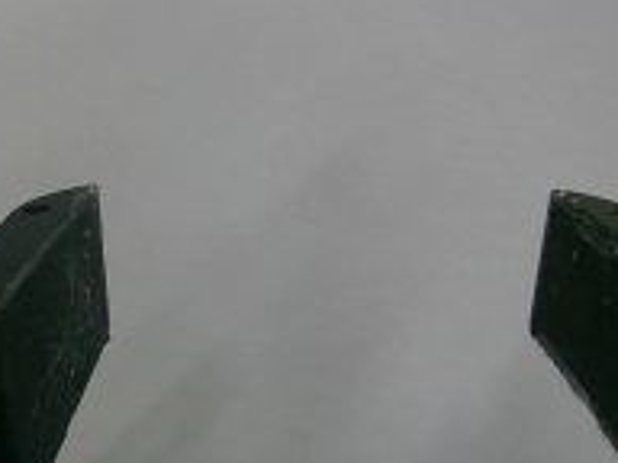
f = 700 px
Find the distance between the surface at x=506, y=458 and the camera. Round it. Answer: about 16 cm
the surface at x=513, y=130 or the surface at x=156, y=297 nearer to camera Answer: the surface at x=156, y=297
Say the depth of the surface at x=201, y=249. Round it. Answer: about 17 cm
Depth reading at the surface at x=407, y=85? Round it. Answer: about 20 cm
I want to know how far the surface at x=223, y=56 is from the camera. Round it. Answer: about 19 cm
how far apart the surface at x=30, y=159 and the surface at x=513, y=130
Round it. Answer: about 13 cm
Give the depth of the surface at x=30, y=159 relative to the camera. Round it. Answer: about 17 cm
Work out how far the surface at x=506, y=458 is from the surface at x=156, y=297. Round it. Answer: about 9 cm
